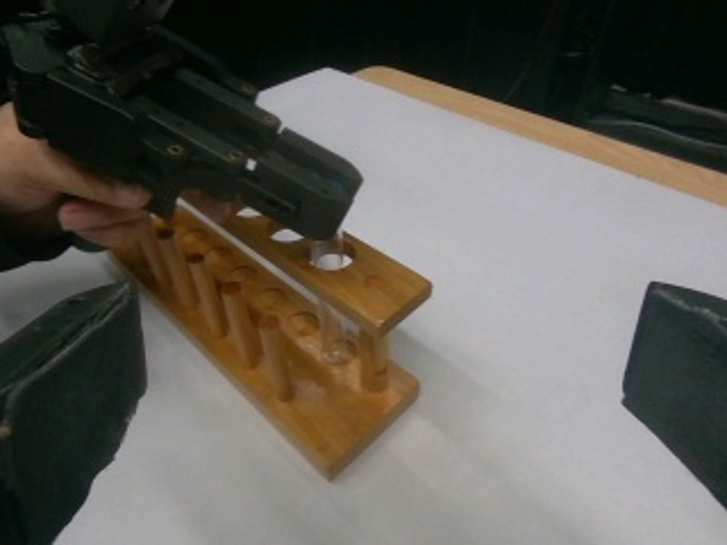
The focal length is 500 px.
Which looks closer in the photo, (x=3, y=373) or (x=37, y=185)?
(x=3, y=373)

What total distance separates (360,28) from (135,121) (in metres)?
1.51

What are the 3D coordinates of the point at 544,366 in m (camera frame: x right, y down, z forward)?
(0.103, 0.054, 0.288)

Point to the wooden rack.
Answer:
(287, 330)

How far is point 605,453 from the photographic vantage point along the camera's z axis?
0.25 metres

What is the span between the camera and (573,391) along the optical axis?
0.28 m

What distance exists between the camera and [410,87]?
2.096ft

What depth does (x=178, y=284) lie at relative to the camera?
0.932ft

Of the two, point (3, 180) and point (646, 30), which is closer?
point (3, 180)

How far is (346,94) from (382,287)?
0.43 m

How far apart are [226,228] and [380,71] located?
20.59 inches

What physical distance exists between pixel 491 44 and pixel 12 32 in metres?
1.53

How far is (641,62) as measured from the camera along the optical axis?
1943 millimetres

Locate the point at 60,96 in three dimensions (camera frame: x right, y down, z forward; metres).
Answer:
(-0.104, -0.060, 0.162)

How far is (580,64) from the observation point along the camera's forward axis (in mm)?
1569

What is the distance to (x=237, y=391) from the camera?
0.27 m

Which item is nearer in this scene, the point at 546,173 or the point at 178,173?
the point at 178,173

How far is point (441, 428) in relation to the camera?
258 mm
